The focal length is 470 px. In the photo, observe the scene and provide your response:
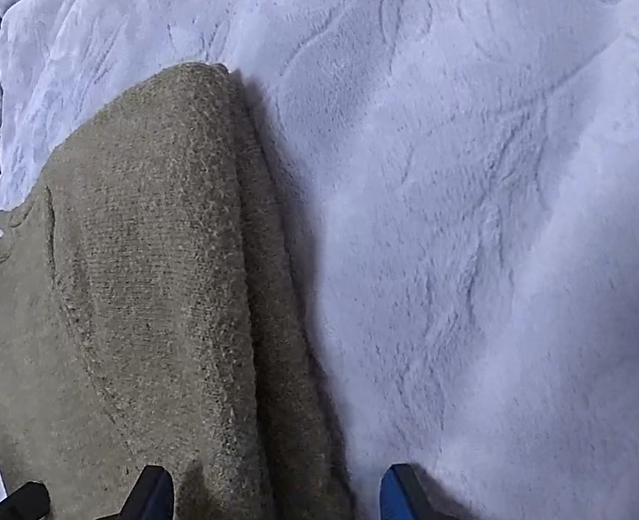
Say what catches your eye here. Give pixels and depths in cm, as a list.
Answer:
- sweater [151,297]: 13.5 cm

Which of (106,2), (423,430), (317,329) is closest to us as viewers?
(423,430)

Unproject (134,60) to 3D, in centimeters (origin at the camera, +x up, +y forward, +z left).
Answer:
(9.0, 17.9, 7.5)

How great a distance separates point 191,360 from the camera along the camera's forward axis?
12.3cm

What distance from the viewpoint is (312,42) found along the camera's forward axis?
0.13 metres

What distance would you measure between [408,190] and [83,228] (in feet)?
0.39

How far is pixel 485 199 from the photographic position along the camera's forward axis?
0.323 feet

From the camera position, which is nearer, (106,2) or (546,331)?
(546,331)

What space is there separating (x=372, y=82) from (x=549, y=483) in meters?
0.10

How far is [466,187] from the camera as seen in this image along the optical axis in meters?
0.10

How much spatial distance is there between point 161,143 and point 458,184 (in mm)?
88

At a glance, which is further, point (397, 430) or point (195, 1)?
point (195, 1)

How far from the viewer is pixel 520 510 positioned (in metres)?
0.08

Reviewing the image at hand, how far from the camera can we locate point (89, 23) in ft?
0.67

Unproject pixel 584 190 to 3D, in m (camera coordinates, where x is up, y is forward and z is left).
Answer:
(0.016, 0.084, -0.054)

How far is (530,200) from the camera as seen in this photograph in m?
0.09

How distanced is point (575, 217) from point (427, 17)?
0.200 ft

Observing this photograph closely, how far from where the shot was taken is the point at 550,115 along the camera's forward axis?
89mm
